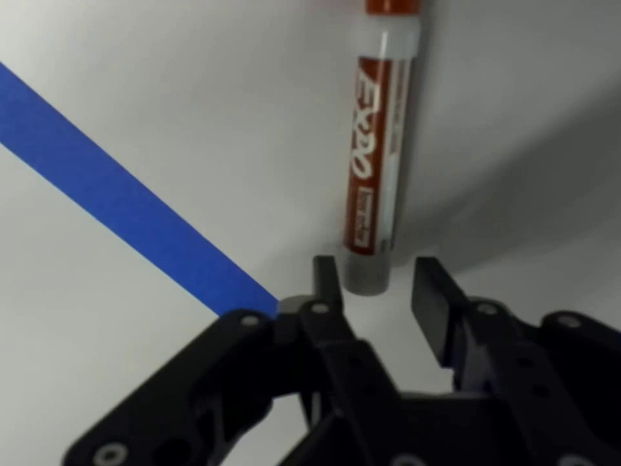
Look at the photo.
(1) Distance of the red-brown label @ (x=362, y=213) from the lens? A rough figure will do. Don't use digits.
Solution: one hundred sixty-three millimetres
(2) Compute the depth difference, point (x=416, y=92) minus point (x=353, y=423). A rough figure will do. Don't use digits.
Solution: seventy-seven millimetres
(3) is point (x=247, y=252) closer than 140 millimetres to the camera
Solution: no
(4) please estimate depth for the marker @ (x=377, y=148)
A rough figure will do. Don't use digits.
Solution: one hundred fifty-one millimetres
